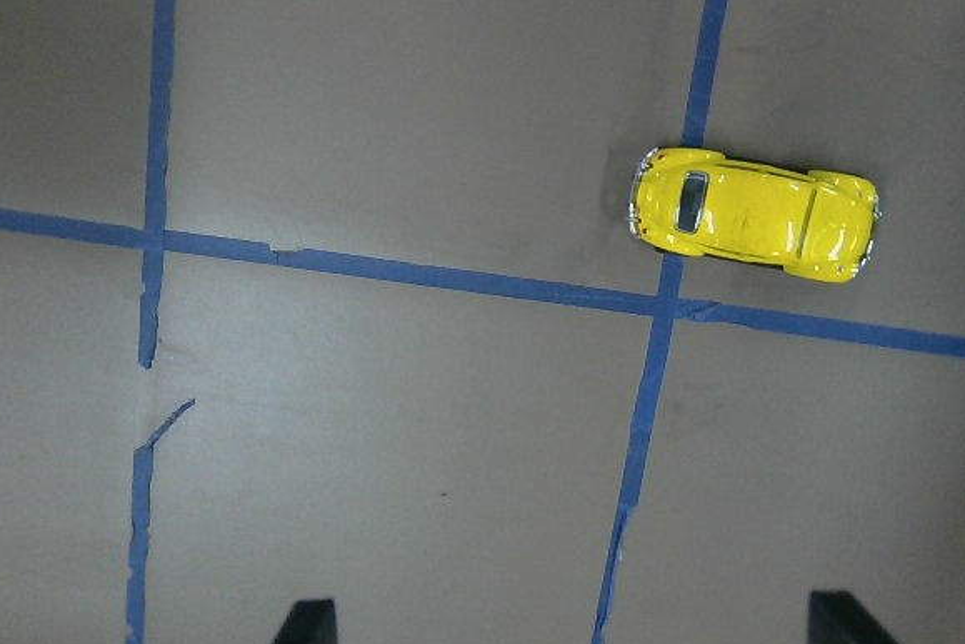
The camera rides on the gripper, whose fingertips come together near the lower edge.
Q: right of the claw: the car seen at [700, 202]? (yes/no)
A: yes
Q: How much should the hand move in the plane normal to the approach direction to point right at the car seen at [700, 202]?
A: right by 2.7 in, then up by 3.9 in
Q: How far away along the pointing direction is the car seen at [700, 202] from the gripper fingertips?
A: 7.2 in
